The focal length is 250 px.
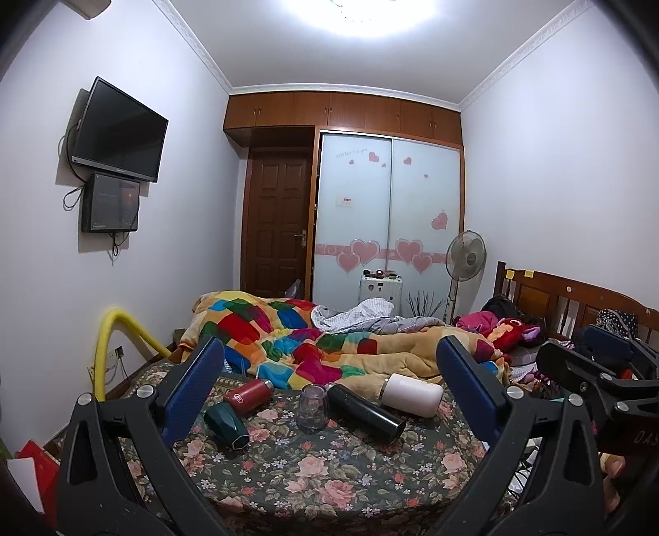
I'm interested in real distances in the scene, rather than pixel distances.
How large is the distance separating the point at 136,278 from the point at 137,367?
1.949 feet

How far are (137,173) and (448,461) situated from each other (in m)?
1.779

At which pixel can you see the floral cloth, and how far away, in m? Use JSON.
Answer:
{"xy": [321, 466], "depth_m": 0.359}

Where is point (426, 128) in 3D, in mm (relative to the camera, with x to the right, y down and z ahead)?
(1007, -1444, 2241)

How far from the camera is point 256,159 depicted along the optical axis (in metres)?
2.932

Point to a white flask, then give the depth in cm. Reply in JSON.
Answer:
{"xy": [411, 395], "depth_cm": 49.1}

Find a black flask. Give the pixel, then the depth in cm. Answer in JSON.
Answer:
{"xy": [365, 412], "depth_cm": 45.3}

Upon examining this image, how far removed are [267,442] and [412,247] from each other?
7.411 ft

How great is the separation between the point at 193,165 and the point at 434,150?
2332 millimetres

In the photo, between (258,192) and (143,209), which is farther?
(258,192)

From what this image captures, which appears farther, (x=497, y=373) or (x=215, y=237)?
(x=215, y=237)

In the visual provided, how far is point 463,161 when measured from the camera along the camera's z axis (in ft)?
7.464

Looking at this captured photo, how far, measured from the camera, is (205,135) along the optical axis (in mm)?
1934

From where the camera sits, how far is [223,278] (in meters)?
2.767

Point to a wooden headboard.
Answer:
(577, 305)

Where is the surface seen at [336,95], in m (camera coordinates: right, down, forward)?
(0.060, -1.778, 2.212)

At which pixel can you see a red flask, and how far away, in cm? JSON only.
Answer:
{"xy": [248, 395], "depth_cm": 49.5}

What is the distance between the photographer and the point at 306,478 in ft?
1.068

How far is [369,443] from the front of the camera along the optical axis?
42.2 cm

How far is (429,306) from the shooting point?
2.391 metres

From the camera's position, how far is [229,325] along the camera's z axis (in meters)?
0.942

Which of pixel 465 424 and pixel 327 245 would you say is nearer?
pixel 465 424

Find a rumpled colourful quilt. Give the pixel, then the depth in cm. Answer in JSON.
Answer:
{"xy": [313, 342], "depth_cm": 103.3}
